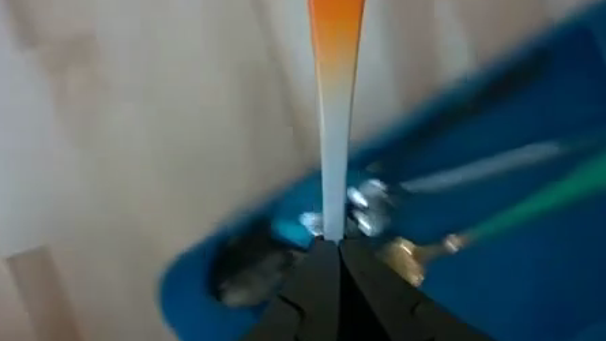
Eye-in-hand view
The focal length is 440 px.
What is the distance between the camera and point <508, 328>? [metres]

0.248

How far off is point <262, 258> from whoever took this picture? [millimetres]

203

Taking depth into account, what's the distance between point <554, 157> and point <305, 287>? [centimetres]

21.1

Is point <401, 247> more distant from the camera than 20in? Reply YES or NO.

NO

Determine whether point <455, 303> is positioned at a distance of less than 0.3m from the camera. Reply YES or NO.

YES

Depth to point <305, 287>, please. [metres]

0.078

